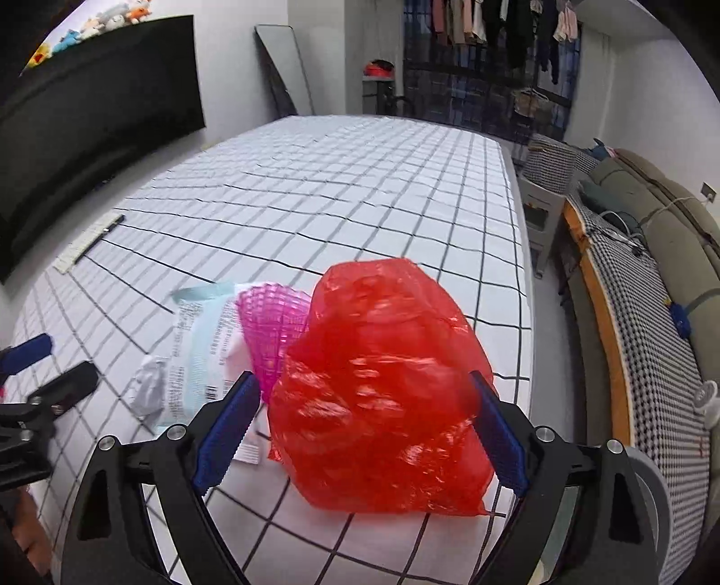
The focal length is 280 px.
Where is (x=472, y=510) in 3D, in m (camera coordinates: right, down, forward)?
(0.054, 0.098, 0.099)

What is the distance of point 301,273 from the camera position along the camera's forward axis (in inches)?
9.63

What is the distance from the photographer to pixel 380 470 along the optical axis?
0.085 meters

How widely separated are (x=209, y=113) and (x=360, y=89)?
142.4 cm

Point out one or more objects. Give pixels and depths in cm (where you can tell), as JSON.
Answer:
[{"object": "red bag", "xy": [383, 396], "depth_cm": 8.5}, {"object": "checked cover", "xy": [648, 324]}, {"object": "wrapper", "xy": [198, 342], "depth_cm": 13.9}]

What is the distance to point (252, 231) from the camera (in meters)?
0.295

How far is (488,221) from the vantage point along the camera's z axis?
1.035ft

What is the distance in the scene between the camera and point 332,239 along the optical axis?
28.0cm

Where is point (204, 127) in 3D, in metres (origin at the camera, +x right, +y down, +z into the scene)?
(-0.937, -1.074, 1.190)

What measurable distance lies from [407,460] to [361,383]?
0.107 ft

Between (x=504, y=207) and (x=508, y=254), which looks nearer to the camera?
(x=508, y=254)

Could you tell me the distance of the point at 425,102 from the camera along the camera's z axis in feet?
9.067

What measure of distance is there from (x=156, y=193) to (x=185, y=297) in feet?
1.612

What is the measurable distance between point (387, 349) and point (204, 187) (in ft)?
1.625

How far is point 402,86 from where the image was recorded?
8.648ft

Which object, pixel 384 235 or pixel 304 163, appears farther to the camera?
pixel 304 163

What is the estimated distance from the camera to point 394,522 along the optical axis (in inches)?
4.48

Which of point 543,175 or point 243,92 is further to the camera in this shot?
point 243,92
